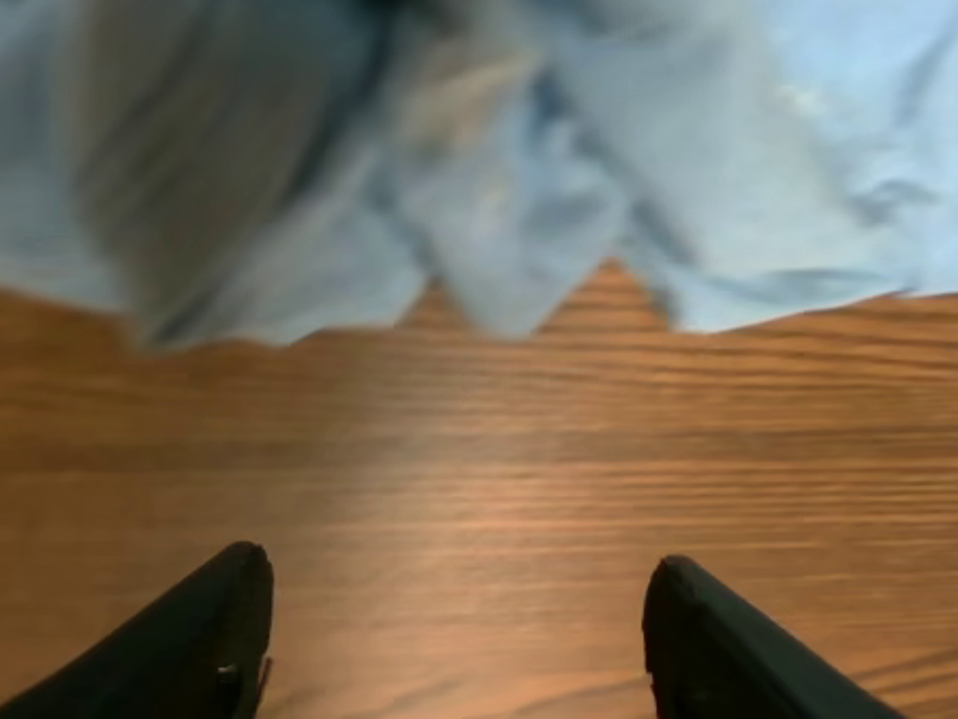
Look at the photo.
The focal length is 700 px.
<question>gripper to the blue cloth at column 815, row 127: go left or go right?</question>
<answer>right</answer>
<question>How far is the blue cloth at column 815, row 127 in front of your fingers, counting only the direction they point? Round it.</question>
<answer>around 3 inches</answer>
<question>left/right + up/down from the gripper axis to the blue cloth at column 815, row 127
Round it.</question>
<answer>right by 3 inches, then up by 2 inches</answer>
